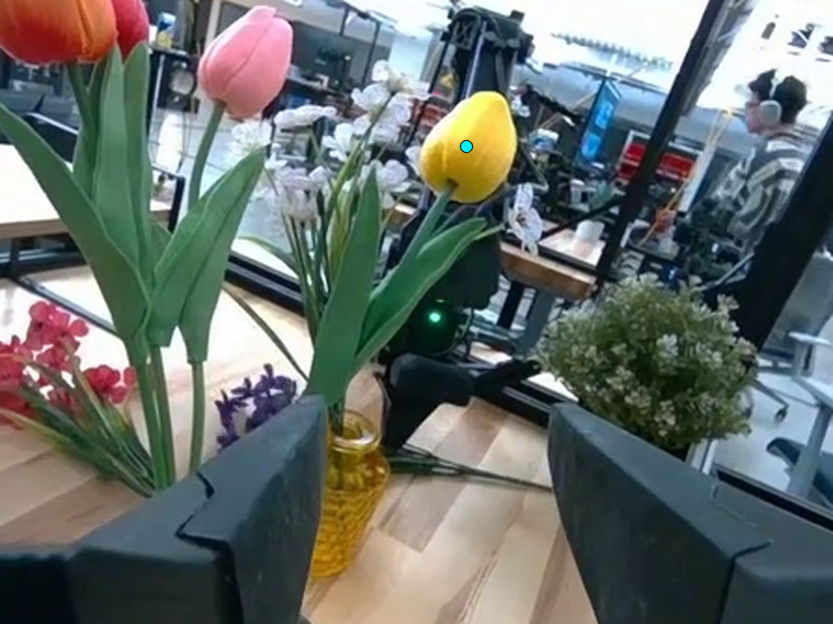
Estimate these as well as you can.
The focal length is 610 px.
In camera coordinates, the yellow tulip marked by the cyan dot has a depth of two hundred thirteen millimetres.
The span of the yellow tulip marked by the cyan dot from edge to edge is thirty-nine millimetres.
